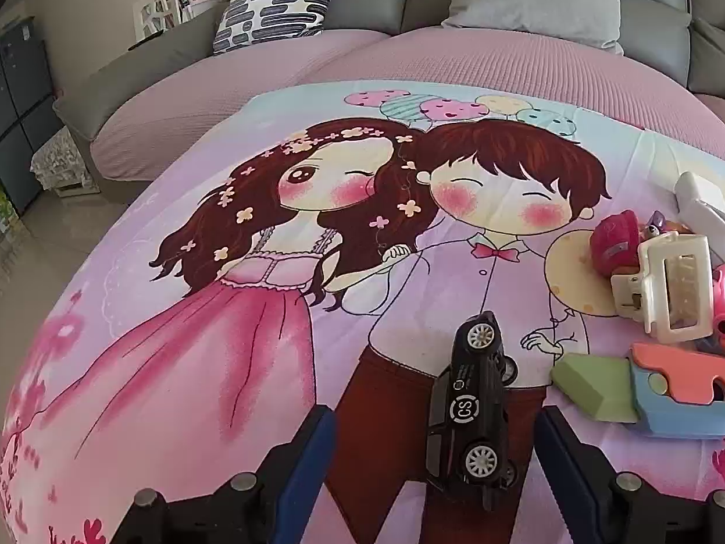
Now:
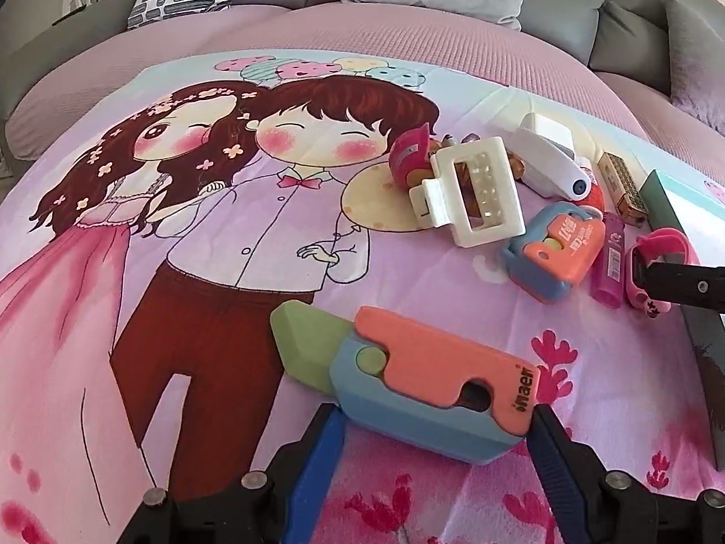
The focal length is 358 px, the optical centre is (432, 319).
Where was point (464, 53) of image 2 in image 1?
[590, 88]
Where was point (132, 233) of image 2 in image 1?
[310, 303]
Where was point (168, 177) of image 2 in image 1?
[336, 234]
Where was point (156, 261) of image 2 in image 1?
[355, 346]
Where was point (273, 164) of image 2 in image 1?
[459, 227]
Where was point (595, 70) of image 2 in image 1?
[696, 94]
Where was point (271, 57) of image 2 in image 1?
[405, 92]
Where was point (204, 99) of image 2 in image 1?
[351, 139]
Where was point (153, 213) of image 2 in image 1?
[331, 280]
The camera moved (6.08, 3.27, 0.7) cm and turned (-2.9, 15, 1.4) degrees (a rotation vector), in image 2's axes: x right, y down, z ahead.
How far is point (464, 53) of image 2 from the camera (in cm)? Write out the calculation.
In image 1: (590, 88)
Lens distortion: too large to triangulate
Depth ≈ 40.1 cm
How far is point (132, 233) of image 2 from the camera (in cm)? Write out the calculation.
In image 1: (310, 303)
Lens distortion: too large to triangulate
Depth ≈ 13.8 cm
